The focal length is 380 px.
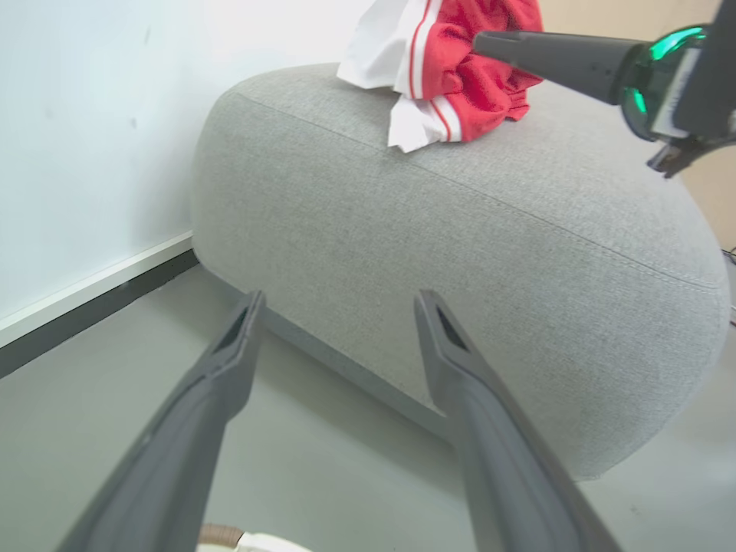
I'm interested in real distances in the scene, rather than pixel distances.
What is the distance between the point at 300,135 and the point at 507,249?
0.215 meters

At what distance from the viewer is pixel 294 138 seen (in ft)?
1.177

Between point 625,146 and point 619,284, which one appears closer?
point 619,284

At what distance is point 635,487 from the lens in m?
0.494

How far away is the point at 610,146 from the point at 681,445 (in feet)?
1.490

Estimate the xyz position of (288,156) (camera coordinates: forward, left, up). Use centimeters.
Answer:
(35.9, 7.7, 11.7)

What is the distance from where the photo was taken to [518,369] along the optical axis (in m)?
0.325

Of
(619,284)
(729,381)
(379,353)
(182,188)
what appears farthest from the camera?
(729,381)

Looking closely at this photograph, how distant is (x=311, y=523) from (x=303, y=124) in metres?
0.389

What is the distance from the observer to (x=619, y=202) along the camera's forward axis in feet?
1.054

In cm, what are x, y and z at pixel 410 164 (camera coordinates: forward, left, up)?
(33.4, -3.7, 9.8)

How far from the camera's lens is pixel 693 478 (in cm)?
52.5

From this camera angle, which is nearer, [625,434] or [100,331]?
[625,434]

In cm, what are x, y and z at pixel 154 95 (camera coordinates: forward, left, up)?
(42.4, 25.7, 21.8)

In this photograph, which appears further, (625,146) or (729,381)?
(729,381)

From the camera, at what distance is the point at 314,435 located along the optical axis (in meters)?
0.437

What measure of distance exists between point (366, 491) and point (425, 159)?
34.4cm

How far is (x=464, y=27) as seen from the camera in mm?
328

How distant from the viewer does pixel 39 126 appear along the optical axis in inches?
12.82

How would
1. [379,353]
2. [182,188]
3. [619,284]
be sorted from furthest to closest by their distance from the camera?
[182,188]
[379,353]
[619,284]

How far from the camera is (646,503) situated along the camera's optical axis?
18.98 inches

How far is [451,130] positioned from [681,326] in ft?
0.754

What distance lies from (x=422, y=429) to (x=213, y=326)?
1.015 feet
